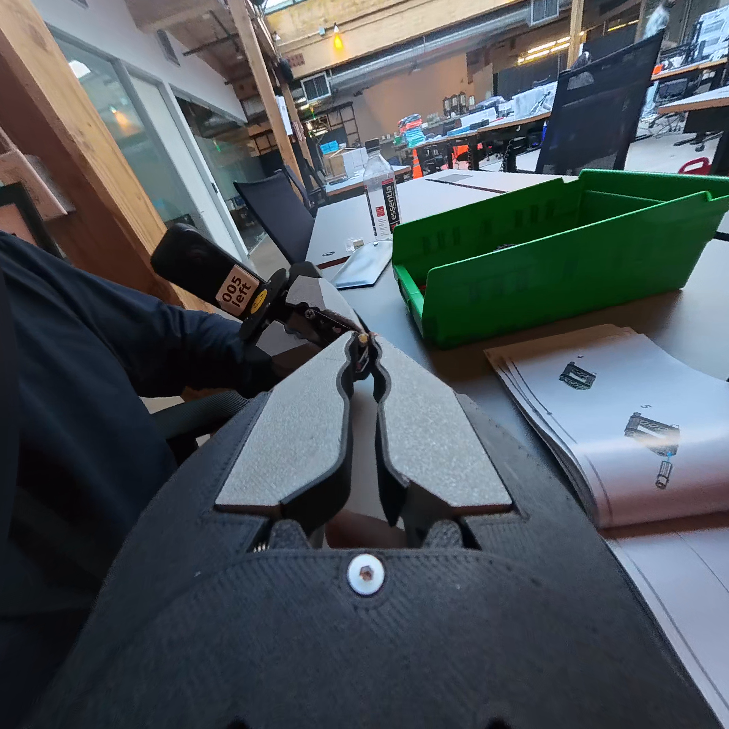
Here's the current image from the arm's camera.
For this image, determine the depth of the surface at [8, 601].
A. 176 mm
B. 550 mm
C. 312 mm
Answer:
A
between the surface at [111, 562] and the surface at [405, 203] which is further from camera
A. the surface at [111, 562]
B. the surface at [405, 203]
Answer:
B
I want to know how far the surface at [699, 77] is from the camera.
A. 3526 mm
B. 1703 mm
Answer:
A
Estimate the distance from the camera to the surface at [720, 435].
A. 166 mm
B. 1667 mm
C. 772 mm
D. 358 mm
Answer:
A
